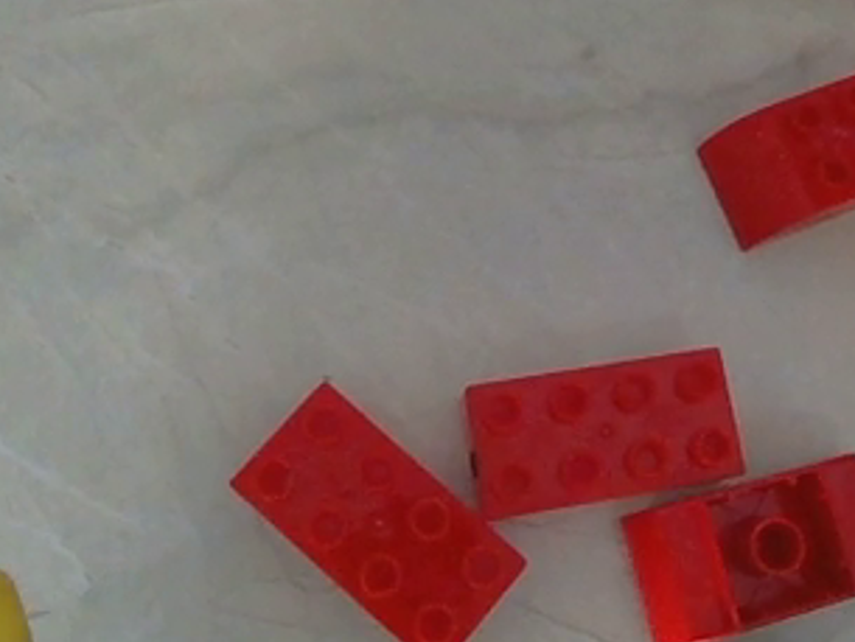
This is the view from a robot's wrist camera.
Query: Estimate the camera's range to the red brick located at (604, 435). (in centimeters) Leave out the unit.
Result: 26.2
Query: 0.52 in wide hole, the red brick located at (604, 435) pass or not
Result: no
